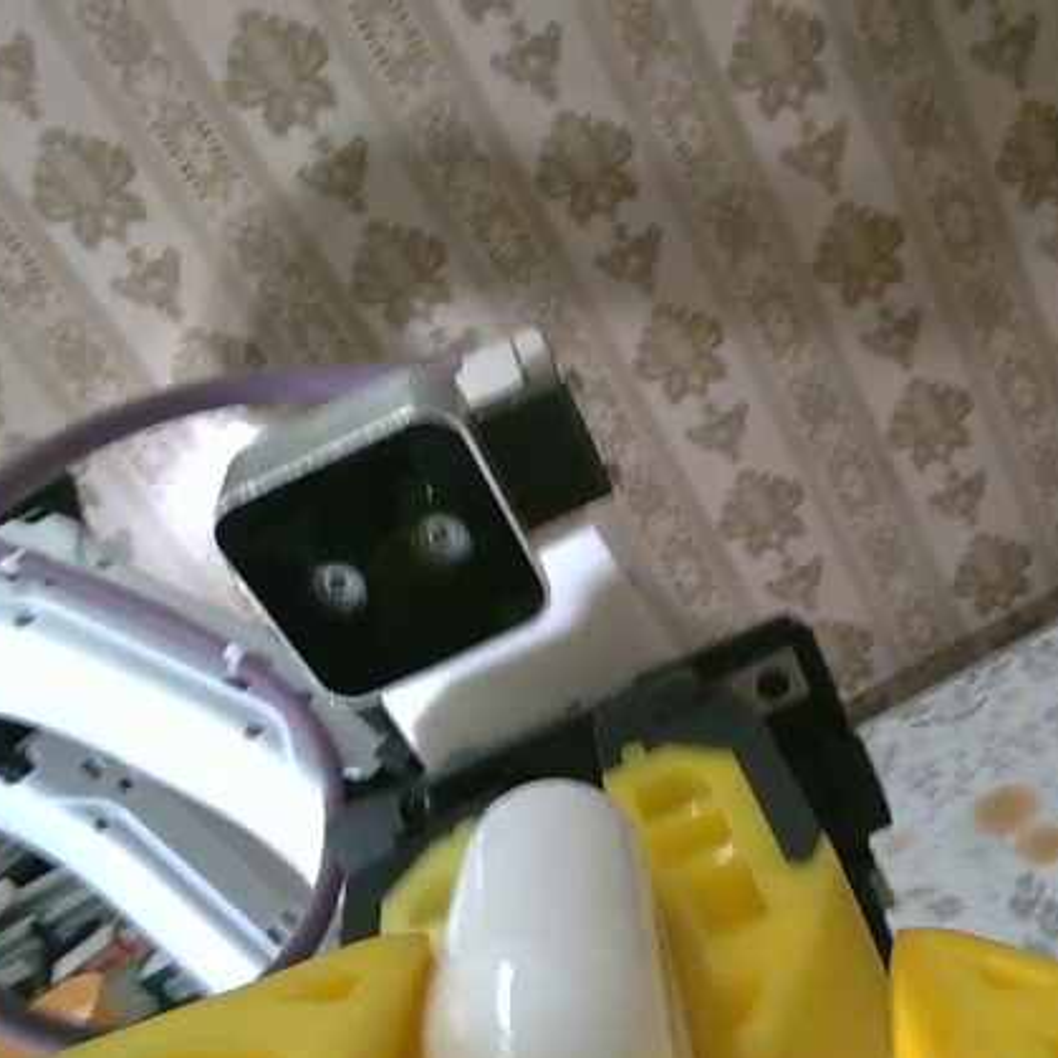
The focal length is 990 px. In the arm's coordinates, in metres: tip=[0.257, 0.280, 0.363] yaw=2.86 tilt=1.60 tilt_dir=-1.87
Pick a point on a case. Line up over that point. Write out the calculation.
Case: at (564, 1011)
Spot straight below the gripper: (671, 980)
Gap right in the picture ≈ -0.003 m
Gap up in the picture ≈ -0.014 m
Picture right, in the arm's axes = (cos(yaw), sin(yaw)) = (cos(2.86), sin(2.86)) = (-0.961, 0.278)
Picture up, in the arm's axes = (-sin(yaw), cos(yaw)) = (-0.278, -0.961)
Move = gap right × picture right + gap up × picture up = -0.003 × (-0.961, 0.278) + (-0.014) × (-0.278, -0.961) = (0.007, 0.013) m
Goal = tip + move = (0.257, 0.280) + (0.007, 0.013) = (0.264, 0.293) m
Length of the move = √(0.007² + 0.013²) = 0.015 m
Lined up before the move (within 0.02 m)? 0.015 < 0.02, so yes
